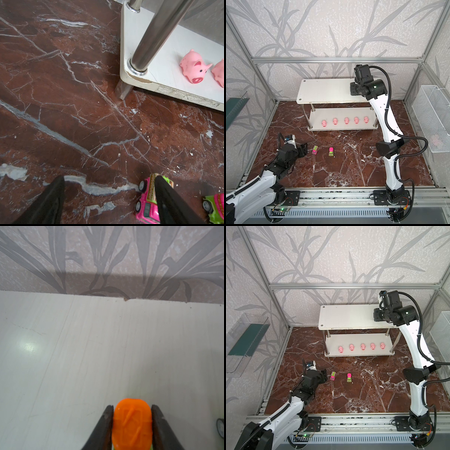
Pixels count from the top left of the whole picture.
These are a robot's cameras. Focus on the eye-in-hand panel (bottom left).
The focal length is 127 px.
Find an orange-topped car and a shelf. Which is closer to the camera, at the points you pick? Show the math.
Orange-topped car: at (131, 424), depth ≈ 7.6 cm
Shelf: at (53, 361), depth ≈ 13.7 cm
Compare the depths: 7.6 < 13.7
Closer: orange-topped car
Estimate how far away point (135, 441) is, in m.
0.072
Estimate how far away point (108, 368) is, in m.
0.130
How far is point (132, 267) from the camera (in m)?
0.347
